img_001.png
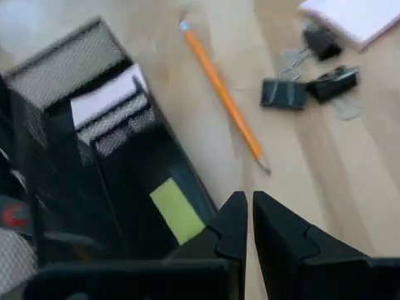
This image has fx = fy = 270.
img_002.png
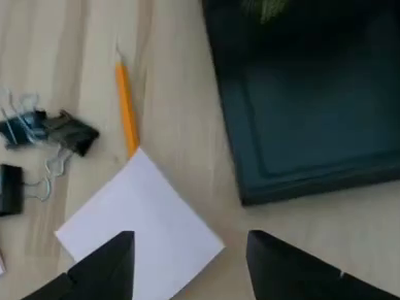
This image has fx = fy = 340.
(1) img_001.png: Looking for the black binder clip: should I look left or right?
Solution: Right.
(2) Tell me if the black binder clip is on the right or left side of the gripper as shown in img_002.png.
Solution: Left.
